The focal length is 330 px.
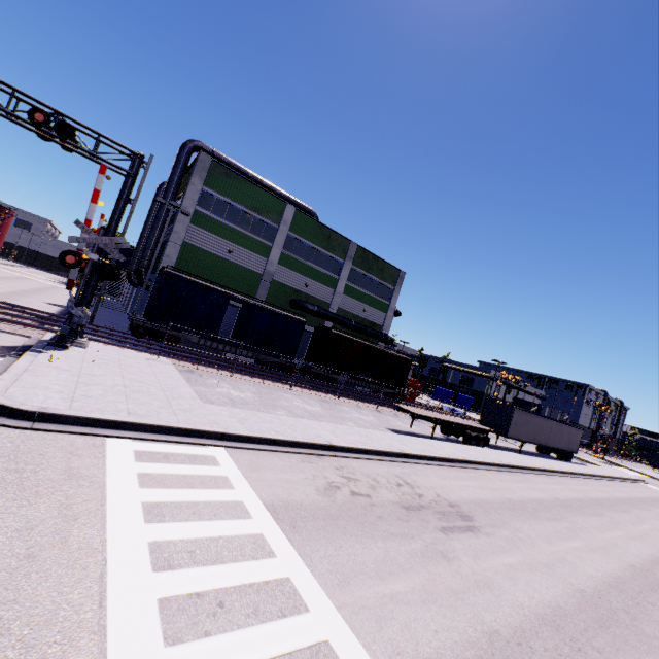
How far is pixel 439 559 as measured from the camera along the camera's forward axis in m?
6.87

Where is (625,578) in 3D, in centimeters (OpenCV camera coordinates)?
(809, 679, 900)

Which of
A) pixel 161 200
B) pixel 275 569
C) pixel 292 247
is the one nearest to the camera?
pixel 275 569

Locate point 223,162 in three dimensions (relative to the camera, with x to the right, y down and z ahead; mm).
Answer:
(-8874, -14068, 27703)

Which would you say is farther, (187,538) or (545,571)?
(545,571)

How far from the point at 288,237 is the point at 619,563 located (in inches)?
1153

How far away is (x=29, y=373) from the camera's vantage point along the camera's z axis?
365 inches

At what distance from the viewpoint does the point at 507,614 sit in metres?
5.77

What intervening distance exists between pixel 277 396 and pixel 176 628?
15.5 metres

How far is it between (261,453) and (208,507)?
347cm

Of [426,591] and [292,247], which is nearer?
[426,591]

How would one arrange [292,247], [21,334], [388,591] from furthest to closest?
[292,247]
[21,334]
[388,591]

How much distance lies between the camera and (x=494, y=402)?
2928cm

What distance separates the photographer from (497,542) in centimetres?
868

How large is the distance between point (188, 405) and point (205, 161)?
22.4m

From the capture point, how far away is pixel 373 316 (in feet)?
125

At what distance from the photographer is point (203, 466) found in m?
7.62

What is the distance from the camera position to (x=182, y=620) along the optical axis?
377 centimetres

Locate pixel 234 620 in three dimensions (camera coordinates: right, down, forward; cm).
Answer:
(-115, 351, 397)

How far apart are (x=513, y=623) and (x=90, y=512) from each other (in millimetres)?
7120

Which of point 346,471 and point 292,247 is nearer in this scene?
point 346,471

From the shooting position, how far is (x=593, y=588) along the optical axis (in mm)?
7793

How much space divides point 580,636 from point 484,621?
6.62 ft
